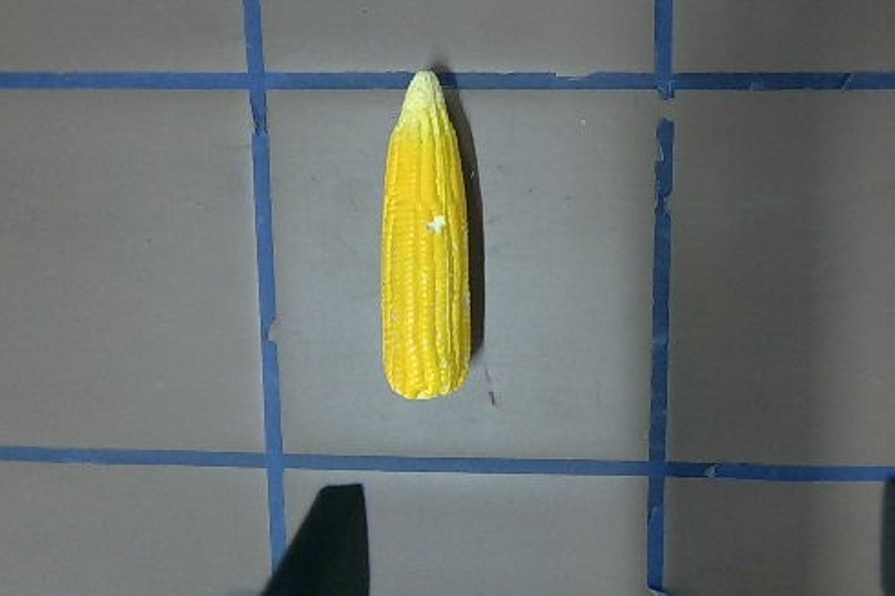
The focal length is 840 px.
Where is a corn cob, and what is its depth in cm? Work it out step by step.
Location: (425, 239)
Opposite edges: (421, 71), (429, 398)
Size in the image = sqrt((429 - 421)^2 + (398 - 71)^2) = 327 px
Real size ≈ 18.7 cm
Depth = focal length * real size / size in the image = 840 * 18.7 / 327 = 48.0 cm
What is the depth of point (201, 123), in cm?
50.1
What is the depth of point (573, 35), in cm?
48.3
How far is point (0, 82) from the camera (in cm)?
50.1
